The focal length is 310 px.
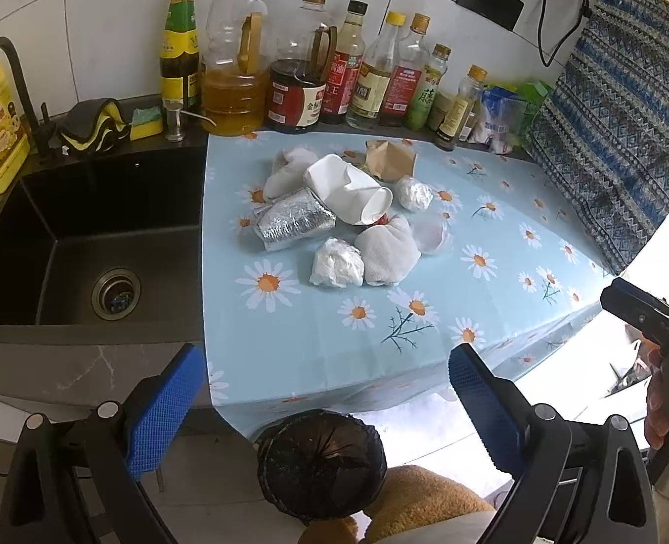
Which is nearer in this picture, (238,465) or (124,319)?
(124,319)

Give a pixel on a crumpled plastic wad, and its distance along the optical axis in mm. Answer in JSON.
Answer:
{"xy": [335, 263], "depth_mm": 320}

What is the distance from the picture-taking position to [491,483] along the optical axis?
39.42 inches

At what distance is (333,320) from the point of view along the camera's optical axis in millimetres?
322

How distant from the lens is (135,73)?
0.383 metres

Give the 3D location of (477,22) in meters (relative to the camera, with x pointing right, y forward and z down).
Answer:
(0.309, 0.430, -0.524)

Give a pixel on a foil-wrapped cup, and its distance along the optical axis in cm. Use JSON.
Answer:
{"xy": [291, 223], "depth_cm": 31.8}

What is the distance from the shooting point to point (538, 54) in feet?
1.623

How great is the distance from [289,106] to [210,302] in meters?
0.344

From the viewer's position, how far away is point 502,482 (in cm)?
100.5

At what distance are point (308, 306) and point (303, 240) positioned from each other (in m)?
0.088

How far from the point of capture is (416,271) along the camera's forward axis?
384 millimetres

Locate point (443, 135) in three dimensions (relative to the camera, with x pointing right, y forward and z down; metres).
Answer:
(0.230, 0.563, -0.283)

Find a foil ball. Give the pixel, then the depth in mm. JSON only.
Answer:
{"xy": [414, 193], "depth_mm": 415}

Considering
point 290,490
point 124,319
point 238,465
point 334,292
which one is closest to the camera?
point 334,292

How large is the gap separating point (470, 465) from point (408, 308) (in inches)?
46.32

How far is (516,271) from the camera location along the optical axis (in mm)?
434

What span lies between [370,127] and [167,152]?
1.251 ft

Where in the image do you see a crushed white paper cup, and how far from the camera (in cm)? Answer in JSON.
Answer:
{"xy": [349, 193], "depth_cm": 32.8}

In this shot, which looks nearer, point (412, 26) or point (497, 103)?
point (412, 26)

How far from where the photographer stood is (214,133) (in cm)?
44.8
